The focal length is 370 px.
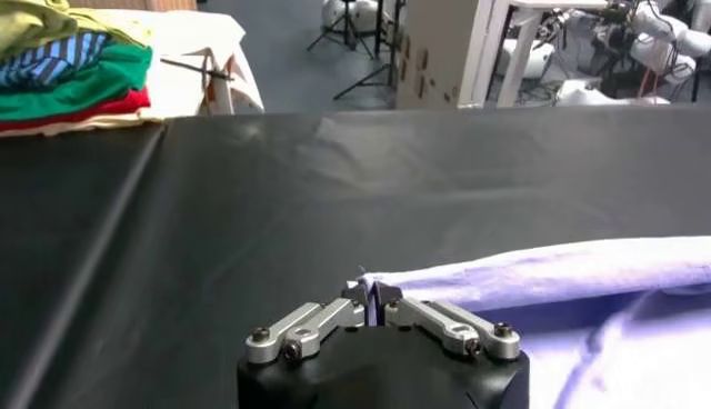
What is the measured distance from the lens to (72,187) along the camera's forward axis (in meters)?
0.396

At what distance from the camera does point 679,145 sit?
52.6 centimetres

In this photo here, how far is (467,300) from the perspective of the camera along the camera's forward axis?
10.62 inches

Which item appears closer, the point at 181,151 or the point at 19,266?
the point at 19,266

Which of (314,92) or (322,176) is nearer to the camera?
(322,176)

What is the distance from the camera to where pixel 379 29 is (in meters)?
3.092

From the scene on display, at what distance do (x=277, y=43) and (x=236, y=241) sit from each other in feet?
10.567

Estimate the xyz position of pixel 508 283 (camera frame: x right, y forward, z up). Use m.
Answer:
(0.112, 0.267, -0.057)

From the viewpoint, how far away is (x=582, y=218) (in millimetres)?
394

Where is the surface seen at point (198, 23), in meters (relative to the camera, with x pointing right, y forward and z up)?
(-0.374, 0.859, 0.430)

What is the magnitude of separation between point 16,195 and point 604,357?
56.9 centimetres

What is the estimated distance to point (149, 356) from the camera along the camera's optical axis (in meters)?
0.259

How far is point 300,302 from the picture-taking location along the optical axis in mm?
299

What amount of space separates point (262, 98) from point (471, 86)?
4.910 feet

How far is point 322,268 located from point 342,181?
12.8 centimetres

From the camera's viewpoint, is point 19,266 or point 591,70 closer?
point 19,266

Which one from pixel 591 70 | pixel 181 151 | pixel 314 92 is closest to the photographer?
pixel 181 151

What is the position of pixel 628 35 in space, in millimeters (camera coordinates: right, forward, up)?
(1343, 1780, 838)

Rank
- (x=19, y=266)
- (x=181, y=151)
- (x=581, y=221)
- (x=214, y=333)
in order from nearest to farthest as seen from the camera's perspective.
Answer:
(x=214, y=333) → (x=19, y=266) → (x=581, y=221) → (x=181, y=151)

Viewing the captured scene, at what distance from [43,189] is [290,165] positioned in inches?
10.44

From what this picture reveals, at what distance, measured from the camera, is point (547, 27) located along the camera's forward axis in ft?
6.550

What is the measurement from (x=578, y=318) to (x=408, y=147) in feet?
0.927

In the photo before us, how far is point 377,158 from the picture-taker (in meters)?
0.461
